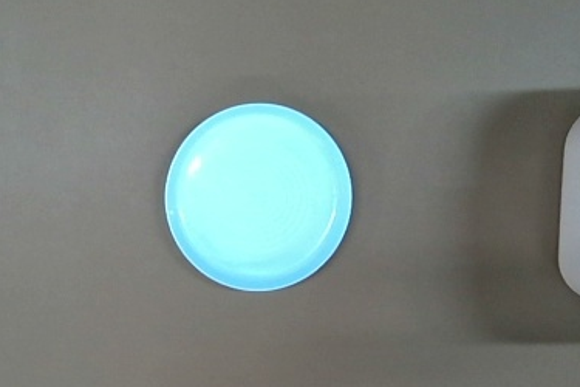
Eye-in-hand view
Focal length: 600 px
### Check whether the width of the light blue plate at (259, 195) is under 43 centimetres. Reply YES or NO.
YES

